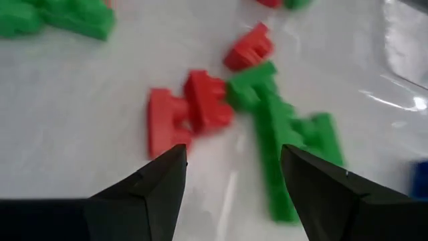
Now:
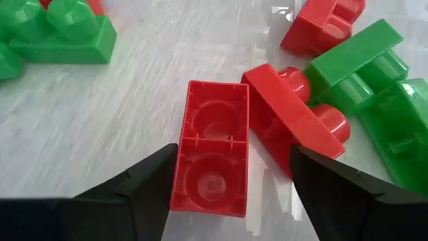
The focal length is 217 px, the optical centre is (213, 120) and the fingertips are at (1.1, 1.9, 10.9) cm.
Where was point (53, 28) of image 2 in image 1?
[75, 8]
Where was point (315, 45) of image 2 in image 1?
[239, 67]
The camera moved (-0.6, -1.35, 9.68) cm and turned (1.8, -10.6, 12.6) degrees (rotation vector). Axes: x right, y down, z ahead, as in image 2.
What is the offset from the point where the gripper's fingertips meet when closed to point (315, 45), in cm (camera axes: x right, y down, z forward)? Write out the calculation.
In image 1: (239, 67)
Lens distortion: small
With the camera's turn undone = (239, 67) rotated by (-1.8, 10.6, -12.6) degrees = (268, 63)
Parallax in x = 268 - 315 = -47 px
Pixels from centre = 268 - 213 = 55 px
Depth = (focal length * move right - pixels from centre * move ahead) / parallax = (217 * (-0.6) - 55 * 9.68) / (-47) = (-130.2 - 532.4) / (-47) = -662.6 / (-47) = 14.1 cm
Right of the camera = (x - centre x) * depth / focal length = (315 - 213) * 14.1 / 217 = 6.6 cm
Down from the camera = (y - centre y) * depth / focal length = (45 - 120) * 14.1 / 217 = -4.9 cm
From the fingertips = (right, down, depth) - fingertips = (6.6, -4.9, 14.1) - (1.1, 1.9, 10.9) = (5.5, -6.8, 3.2) cm
Would closing now pinch that exact spot? no
